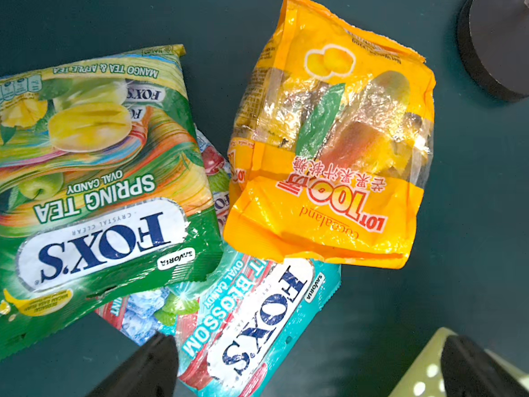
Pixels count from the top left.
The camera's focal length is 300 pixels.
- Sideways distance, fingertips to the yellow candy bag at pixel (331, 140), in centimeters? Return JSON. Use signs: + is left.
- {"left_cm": -1.5}
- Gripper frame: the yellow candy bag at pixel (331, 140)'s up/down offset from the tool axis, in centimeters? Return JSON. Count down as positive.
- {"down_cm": -1.5}
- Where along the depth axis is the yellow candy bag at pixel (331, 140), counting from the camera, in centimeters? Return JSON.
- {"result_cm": 21.6}
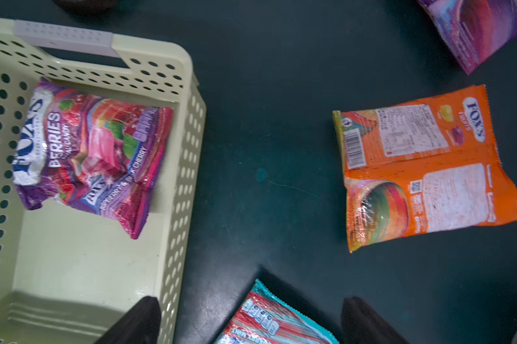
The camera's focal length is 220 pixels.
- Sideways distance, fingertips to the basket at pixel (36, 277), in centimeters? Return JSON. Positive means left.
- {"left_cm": 24.0}
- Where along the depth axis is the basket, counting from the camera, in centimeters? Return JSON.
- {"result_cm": 24.8}
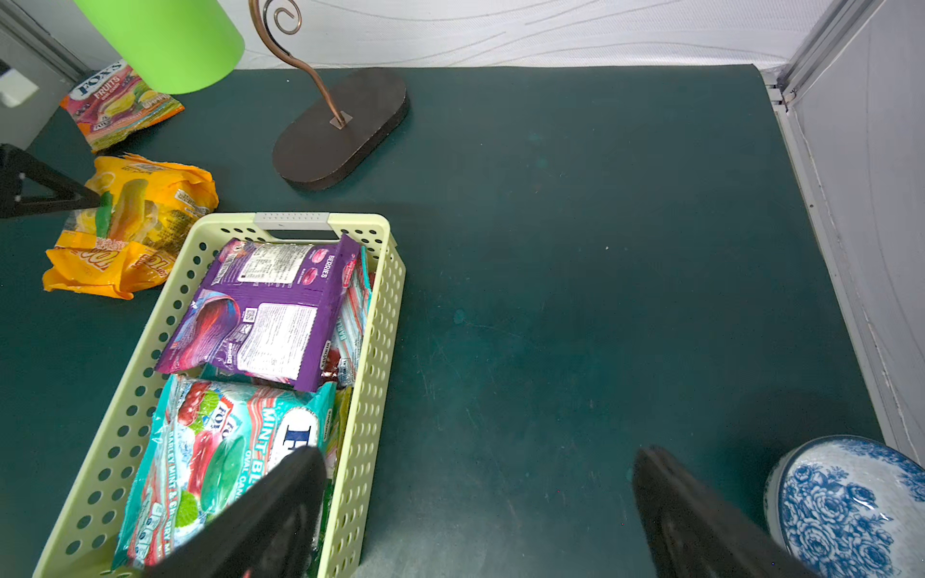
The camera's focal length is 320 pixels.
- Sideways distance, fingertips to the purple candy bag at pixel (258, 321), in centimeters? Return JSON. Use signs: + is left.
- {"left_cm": 20.1}
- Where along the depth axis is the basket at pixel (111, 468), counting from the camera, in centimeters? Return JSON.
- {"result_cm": 26.4}
